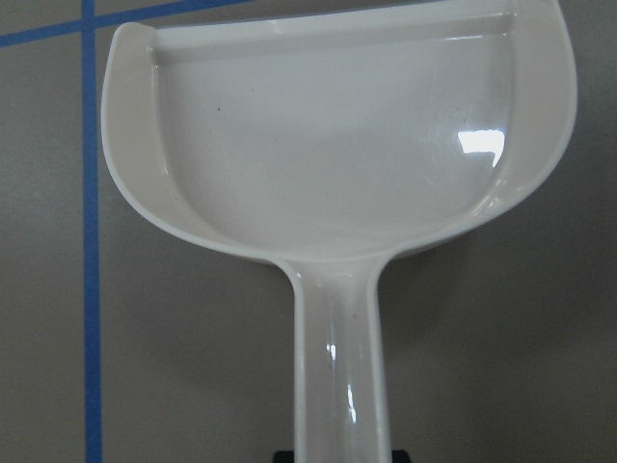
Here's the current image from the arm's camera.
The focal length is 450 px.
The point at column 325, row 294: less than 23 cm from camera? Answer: yep
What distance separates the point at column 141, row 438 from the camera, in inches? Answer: The depth is 10.1 in.
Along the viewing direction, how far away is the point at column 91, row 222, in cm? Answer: Around 28.8 cm.
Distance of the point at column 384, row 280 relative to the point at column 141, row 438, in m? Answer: I'd say 0.167 m.
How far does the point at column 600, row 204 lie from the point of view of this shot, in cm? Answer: Close to 26.5 cm.
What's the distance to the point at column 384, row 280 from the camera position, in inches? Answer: 10.4 in or so.
